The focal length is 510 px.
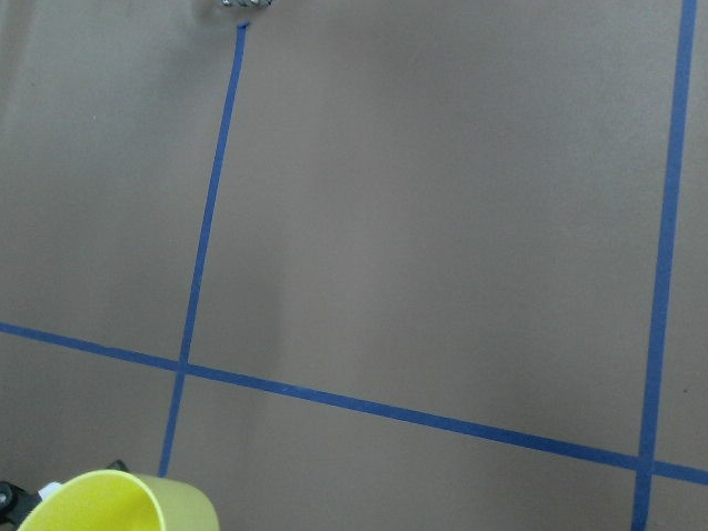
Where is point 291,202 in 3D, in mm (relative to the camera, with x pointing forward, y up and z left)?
(480, 59, 58)

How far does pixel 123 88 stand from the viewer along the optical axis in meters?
0.565

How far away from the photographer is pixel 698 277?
371mm

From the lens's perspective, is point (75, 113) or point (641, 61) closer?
point (641, 61)

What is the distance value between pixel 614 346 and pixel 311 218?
0.885 ft

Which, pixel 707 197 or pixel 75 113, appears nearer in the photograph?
pixel 707 197

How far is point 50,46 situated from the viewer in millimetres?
611

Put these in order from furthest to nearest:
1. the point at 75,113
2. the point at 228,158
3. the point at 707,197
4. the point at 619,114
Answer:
1. the point at 75,113
2. the point at 228,158
3. the point at 619,114
4. the point at 707,197

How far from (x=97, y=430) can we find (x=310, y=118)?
1.219 ft

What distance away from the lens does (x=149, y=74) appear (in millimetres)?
556

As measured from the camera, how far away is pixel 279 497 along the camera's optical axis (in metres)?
0.441

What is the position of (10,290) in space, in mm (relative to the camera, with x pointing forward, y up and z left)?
(569, -28, 382)

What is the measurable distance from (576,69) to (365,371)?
30.5cm

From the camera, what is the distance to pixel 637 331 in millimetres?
378

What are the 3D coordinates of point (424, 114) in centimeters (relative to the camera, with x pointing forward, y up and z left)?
(45.3, 13.3, -6.2)

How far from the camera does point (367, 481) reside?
420 mm

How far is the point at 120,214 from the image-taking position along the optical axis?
53.9cm

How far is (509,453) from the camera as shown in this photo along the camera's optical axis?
0.391 m

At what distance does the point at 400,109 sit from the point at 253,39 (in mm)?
179

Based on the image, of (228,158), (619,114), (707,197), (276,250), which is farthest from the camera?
(228,158)

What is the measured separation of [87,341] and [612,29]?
0.567 metres

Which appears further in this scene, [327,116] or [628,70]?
[327,116]

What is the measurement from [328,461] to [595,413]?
0.703 feet
